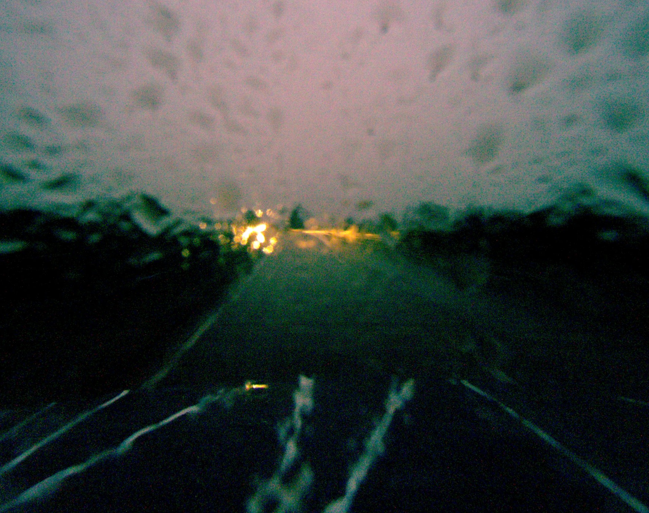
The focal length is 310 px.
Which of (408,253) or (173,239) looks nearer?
(408,253)

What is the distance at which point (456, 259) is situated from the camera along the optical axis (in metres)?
12.4

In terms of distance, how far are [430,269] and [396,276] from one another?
64.2 inches

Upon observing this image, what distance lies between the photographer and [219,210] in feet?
31.3

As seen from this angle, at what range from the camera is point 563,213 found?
29761 mm

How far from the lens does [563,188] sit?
29383 millimetres

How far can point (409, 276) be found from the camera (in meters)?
9.41

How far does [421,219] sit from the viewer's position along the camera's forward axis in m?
59.9

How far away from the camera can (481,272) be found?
31.6 feet

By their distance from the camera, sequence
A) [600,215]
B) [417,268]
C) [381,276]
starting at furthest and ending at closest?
[600,215]
[417,268]
[381,276]

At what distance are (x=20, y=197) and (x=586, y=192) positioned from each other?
44.6 meters

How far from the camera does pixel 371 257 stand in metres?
14.5

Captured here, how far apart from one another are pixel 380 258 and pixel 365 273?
422 cm

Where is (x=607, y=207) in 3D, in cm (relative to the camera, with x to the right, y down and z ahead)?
(2456, -437, 2782)

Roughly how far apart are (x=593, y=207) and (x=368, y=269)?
28.9 m

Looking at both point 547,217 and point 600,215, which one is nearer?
point 547,217

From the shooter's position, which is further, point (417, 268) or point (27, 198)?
point (27, 198)

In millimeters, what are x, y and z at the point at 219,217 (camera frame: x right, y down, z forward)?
(-3397, -1259, 9596)

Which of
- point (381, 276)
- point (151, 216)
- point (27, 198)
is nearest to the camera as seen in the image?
point (381, 276)

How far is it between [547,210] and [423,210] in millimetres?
35264

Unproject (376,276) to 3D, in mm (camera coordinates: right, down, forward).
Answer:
(1533, 585, 9512)

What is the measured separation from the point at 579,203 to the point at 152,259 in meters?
35.1

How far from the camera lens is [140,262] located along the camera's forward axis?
7.00 meters
